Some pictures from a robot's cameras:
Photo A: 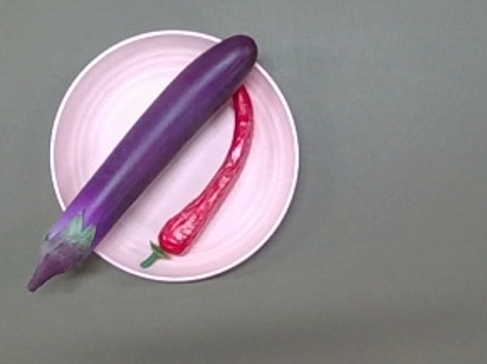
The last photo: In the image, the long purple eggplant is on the left.
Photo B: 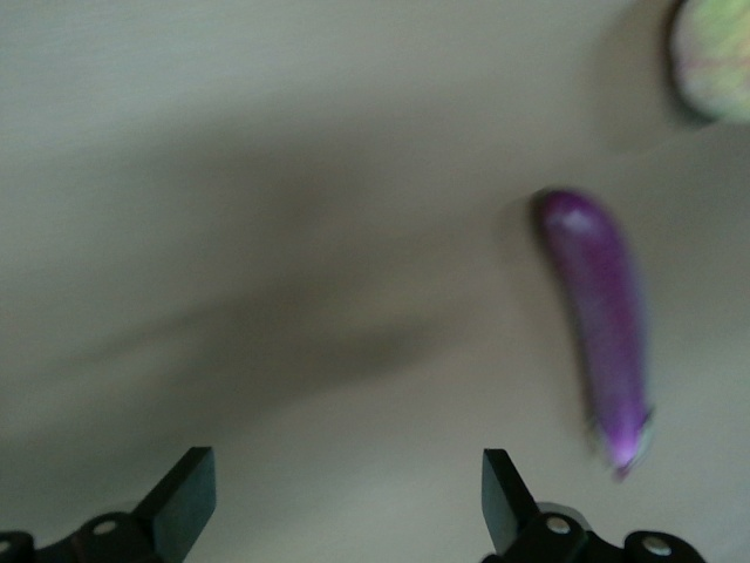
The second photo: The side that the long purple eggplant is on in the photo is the right.
